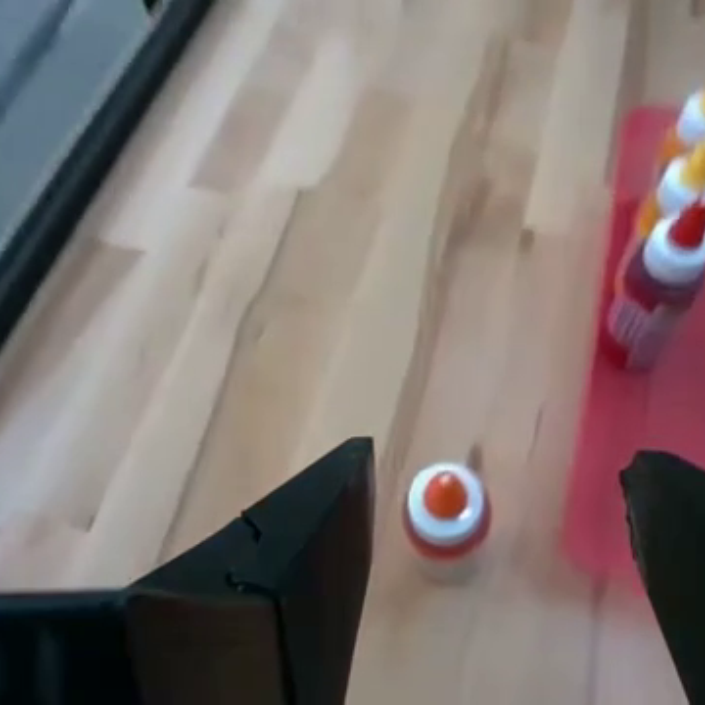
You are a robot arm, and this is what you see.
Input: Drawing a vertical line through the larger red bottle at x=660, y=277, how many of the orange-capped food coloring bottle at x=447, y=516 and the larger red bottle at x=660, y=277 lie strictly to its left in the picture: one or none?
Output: one
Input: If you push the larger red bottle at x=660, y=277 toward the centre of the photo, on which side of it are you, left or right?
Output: right
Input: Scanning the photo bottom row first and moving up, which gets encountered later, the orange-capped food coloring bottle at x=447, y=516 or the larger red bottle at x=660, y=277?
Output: the larger red bottle
